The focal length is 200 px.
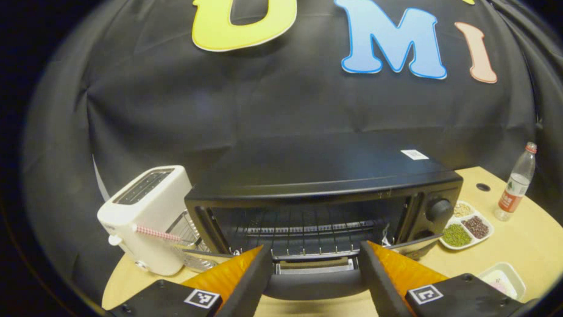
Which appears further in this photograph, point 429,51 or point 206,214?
point 429,51

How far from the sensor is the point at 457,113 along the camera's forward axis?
15.81 inches

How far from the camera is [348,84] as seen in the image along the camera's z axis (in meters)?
0.420

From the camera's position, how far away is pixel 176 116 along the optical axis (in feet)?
1.583

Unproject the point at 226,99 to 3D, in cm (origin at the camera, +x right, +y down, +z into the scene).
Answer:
(-14.0, -16.6, 45.7)

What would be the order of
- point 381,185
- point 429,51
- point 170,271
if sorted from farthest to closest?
point 429,51 → point 170,271 → point 381,185

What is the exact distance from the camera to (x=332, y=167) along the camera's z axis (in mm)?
231

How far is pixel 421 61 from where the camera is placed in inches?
14.51

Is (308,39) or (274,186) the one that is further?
(308,39)

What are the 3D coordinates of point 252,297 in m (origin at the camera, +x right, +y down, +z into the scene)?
(-0.021, 0.093, 0.087)

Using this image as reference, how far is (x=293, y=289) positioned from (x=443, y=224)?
8.32 inches

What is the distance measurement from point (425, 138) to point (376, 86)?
0.763 ft

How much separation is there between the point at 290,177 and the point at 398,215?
0.500 ft

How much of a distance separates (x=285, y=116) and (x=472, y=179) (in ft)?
2.005

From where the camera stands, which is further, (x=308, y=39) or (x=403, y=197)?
(x=308, y=39)

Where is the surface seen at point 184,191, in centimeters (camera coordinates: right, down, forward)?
(-20.1, 7.3, 36.3)

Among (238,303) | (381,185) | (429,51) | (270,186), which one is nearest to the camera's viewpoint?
(238,303)

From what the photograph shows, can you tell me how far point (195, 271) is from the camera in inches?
11.13

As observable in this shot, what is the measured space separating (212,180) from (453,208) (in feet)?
1.022

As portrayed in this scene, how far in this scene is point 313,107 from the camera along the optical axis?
45.1 centimetres

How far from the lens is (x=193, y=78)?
436 millimetres

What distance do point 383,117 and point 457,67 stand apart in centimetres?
35.0

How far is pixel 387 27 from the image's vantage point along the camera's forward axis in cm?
35.1
